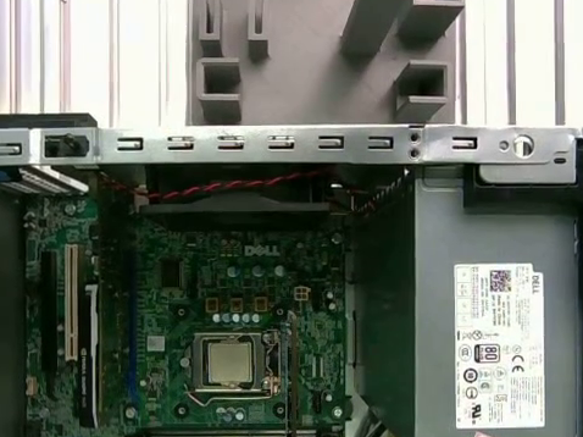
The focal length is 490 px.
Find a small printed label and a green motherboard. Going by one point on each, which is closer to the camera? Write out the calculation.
Small printed label: pixel (499, 298), depth ≈ 22.6 cm
Green motherboard: pixel (162, 331), depth ≈ 36.6 cm
Compare the depths: 22.6 < 36.6
Closer to the camera: small printed label
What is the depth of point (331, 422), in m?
0.367
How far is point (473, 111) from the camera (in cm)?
38.2
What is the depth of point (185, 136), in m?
0.210
